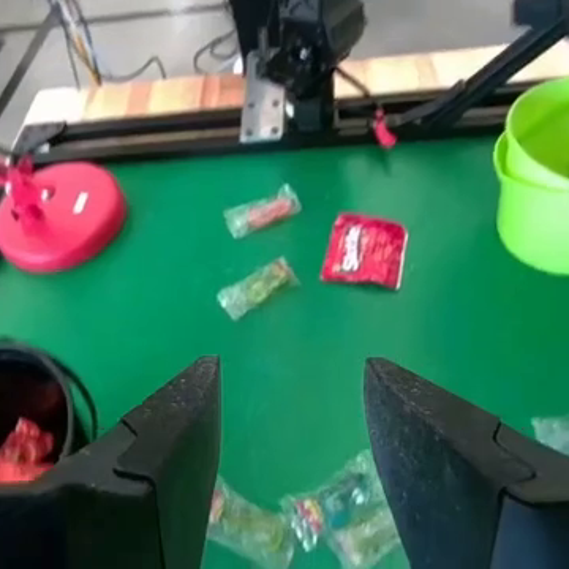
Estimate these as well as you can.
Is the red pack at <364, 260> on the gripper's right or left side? Right.
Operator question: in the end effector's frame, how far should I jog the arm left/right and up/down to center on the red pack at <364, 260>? 10 centimeters right and 8 centimeters down.
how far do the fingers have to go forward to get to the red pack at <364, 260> Approx. 37 centimeters.
